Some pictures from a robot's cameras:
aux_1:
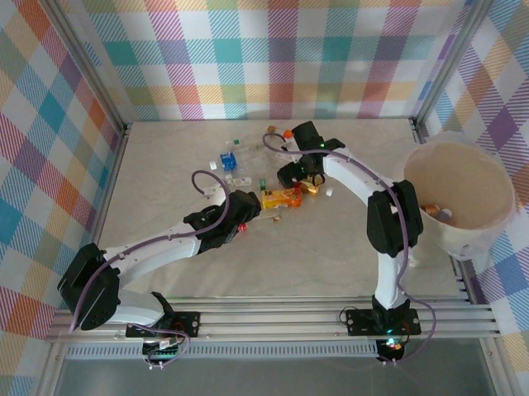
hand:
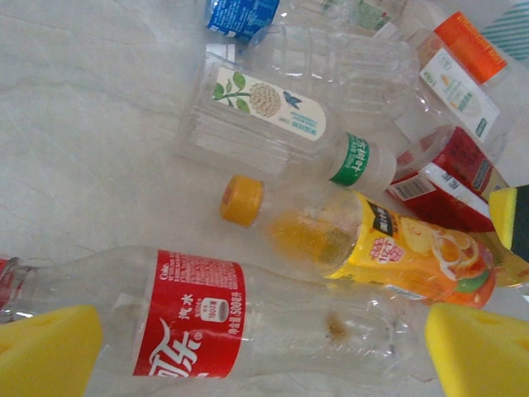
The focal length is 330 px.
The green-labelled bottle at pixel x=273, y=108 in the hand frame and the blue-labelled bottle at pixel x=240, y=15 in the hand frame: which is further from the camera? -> the blue-labelled bottle
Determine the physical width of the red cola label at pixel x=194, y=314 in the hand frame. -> 4 cm
